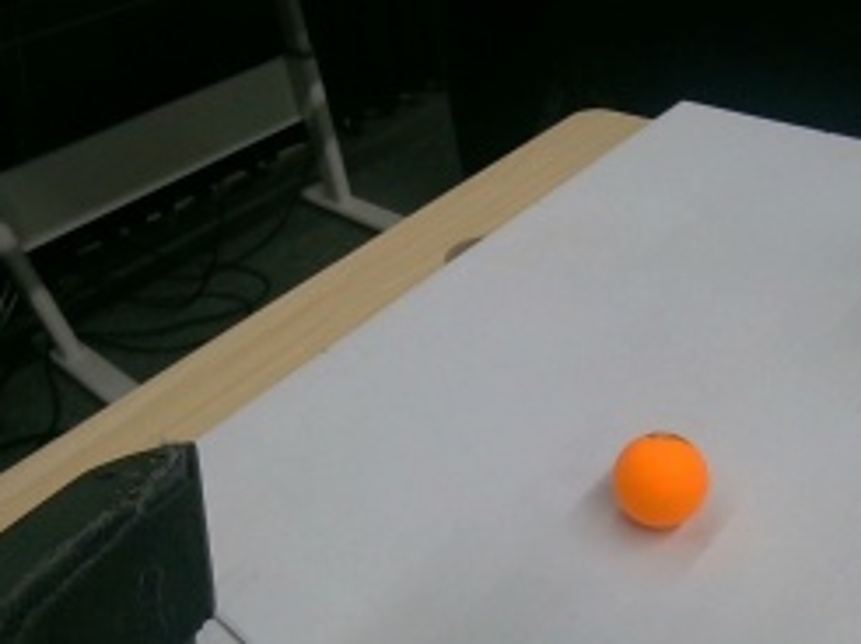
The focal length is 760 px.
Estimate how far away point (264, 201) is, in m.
2.080
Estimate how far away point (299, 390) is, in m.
0.435
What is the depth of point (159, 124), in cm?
159.6
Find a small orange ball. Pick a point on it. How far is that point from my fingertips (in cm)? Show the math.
Where the fingertips would meet: pixel (575, 470), depth: about 11.4 cm
Small orange ball: pixel (663, 481), depth: about 31.1 cm
Forward = object depth - fingertip depth = 31.1 - 11.4 = 19.7 cm
Right of the fingertips: about 5.2 cm
Down from the fingertips: about 1.7 cm
Total distance = sqrt(forward^2 + right^2 + down^2) = sqrt(19.7^2 + 5.2^2 + 1.7^2) = 20.4 cm
